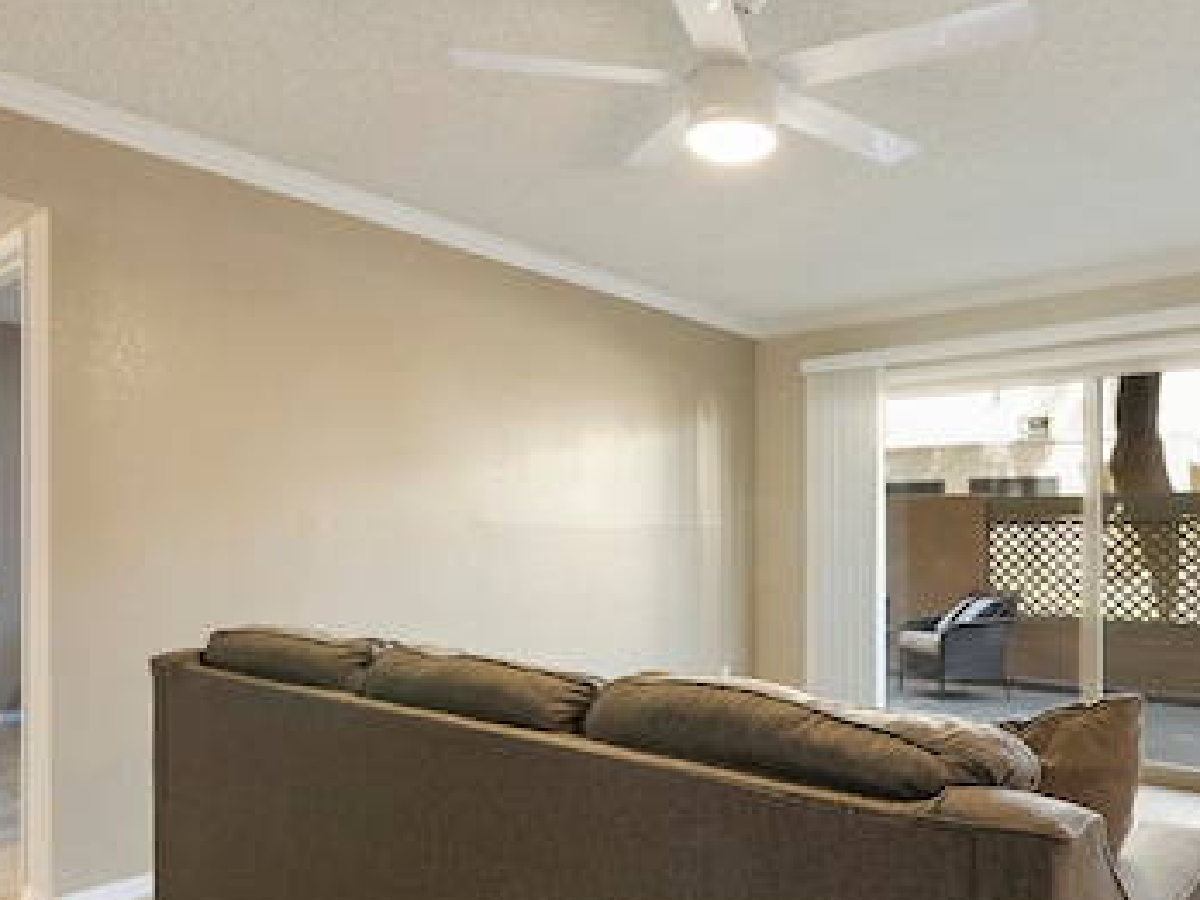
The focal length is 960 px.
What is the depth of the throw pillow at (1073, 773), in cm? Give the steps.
Opposite edges: (1111, 694), (1112, 853)
Real size: about 21.4 cm
Apparent size = sqrt((1112 - 1111)^2 + (853 - 694)^2) = 159 px
Depth = focal length * real size / apparent size = 960 * 21.4 / 159 = 129.2 cm
